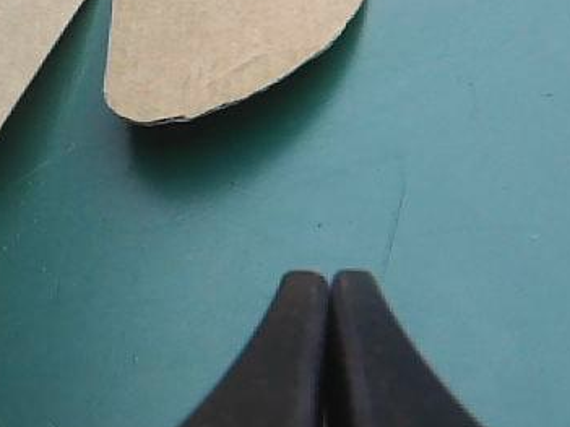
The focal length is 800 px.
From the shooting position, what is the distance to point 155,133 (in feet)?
0.88

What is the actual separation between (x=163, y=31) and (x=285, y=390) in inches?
8.22

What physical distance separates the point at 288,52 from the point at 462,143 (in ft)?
0.22

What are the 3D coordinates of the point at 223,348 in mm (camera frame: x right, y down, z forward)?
(-18, 39, 240)

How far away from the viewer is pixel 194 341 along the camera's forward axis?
9.50 inches

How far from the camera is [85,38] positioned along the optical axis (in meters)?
0.28

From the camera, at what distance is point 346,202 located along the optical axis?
0.26m

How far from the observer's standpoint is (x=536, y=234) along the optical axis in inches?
9.78

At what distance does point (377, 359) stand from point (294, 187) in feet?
0.55

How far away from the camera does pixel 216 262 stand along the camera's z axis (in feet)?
0.82

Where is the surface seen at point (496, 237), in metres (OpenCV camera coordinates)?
(0.065, 0.008, 0.249)

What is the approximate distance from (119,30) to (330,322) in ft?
0.66

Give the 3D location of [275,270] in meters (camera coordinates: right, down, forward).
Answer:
(-0.003, 0.017, 0.249)

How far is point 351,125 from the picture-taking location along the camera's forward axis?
0.873 ft

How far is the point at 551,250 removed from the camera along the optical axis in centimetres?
24.7

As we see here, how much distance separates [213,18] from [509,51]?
104 millimetres

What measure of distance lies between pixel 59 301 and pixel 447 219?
120mm

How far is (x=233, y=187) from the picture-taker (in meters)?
0.26
